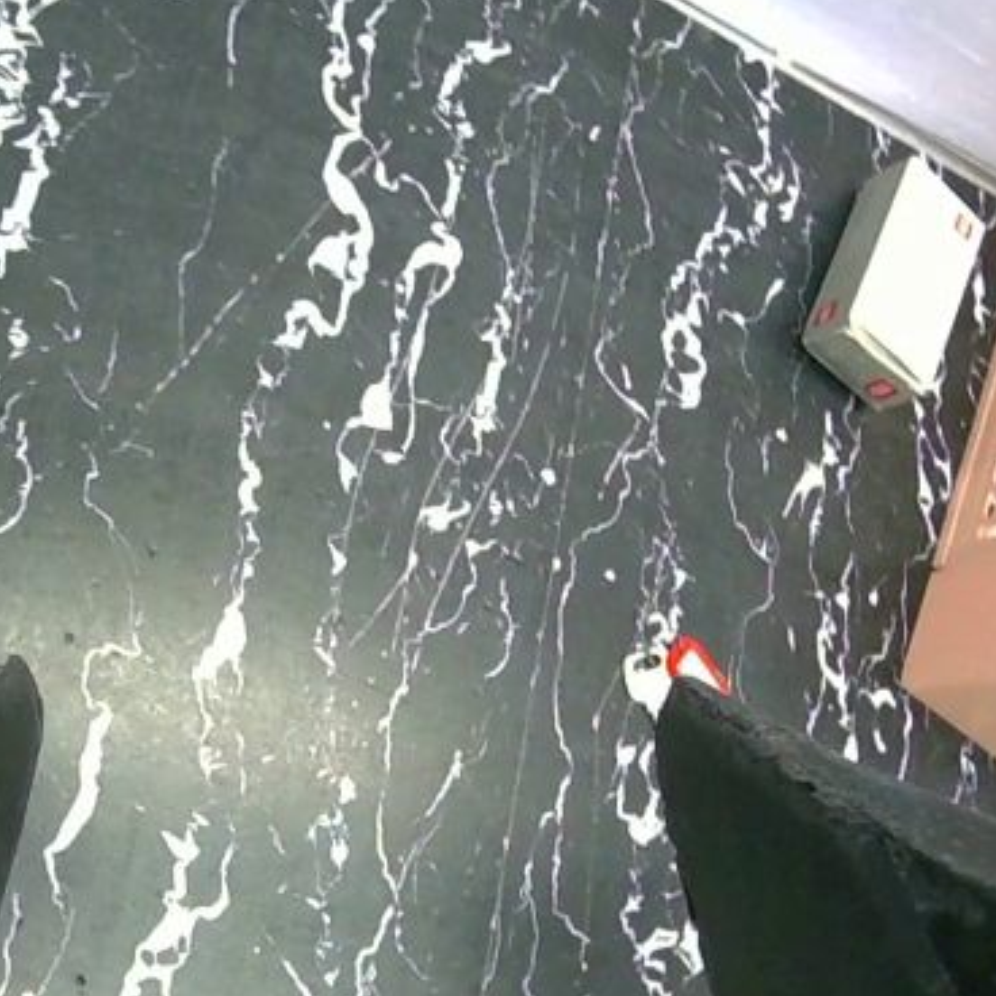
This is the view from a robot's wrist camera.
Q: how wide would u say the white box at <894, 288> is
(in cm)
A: 6.5 cm wide.
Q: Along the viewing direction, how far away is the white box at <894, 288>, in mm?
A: Looks like 493 mm.
